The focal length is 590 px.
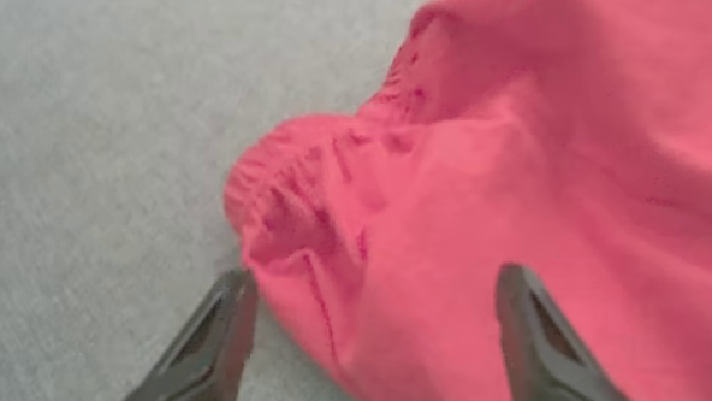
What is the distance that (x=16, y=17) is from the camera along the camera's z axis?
0.875 feet

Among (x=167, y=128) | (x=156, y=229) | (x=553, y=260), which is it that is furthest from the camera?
(x=167, y=128)

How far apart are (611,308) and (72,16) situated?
0.815 ft

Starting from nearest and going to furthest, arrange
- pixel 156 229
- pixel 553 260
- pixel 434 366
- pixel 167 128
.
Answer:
pixel 434 366 → pixel 553 260 → pixel 156 229 → pixel 167 128

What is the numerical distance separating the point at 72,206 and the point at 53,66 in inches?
3.19

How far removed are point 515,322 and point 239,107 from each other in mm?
153

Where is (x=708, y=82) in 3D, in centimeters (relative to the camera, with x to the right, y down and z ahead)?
(8.9, -3.0, 14.9)

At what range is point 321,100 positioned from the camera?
221 millimetres

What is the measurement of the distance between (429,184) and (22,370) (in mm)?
115

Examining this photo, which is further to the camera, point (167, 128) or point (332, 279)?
point (167, 128)

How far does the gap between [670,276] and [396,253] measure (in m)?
0.06

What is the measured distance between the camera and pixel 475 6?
17.4 centimetres

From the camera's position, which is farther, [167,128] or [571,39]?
[167,128]

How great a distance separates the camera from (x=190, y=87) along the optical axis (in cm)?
22.8

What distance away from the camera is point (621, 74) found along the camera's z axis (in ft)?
0.48

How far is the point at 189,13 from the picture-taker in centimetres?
26.7

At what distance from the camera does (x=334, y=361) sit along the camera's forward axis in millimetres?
136

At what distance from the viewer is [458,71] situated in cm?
18.2

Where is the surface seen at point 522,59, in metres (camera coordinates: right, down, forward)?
(0.047, -0.040, 0.169)

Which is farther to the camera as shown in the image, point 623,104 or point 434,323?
point 623,104

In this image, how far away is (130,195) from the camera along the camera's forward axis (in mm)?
190

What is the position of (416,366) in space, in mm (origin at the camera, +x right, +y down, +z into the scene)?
(12, 34, 120)

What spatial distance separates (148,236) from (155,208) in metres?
0.01
